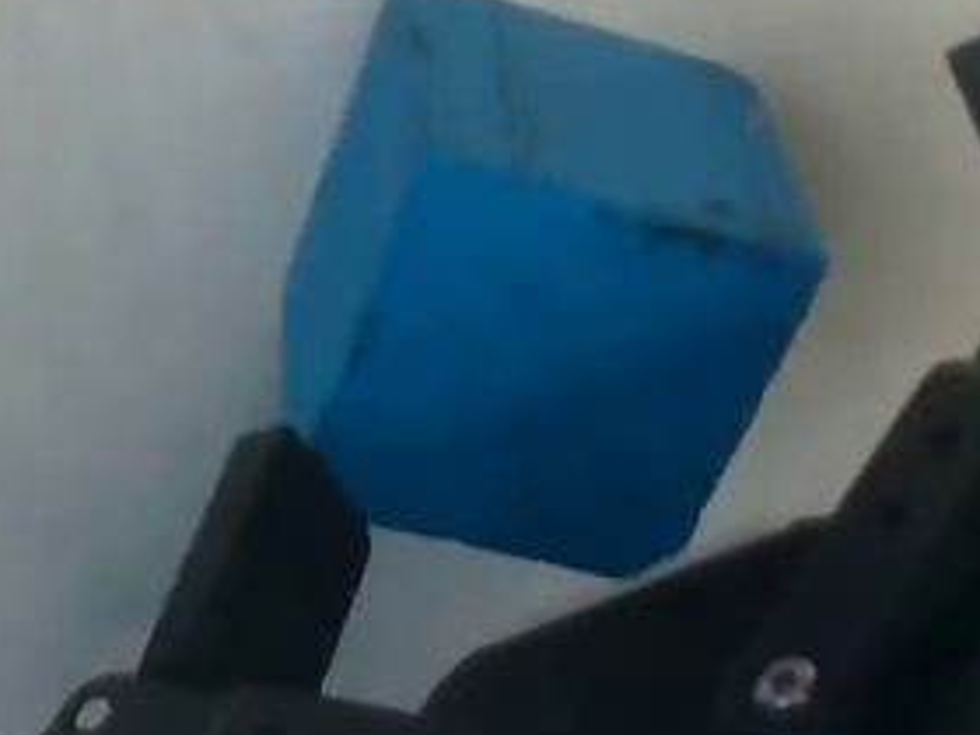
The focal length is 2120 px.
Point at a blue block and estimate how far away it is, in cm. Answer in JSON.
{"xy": [561, 264], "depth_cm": 23.8}
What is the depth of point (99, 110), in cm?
27.6
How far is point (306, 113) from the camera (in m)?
0.277
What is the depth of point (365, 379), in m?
0.246
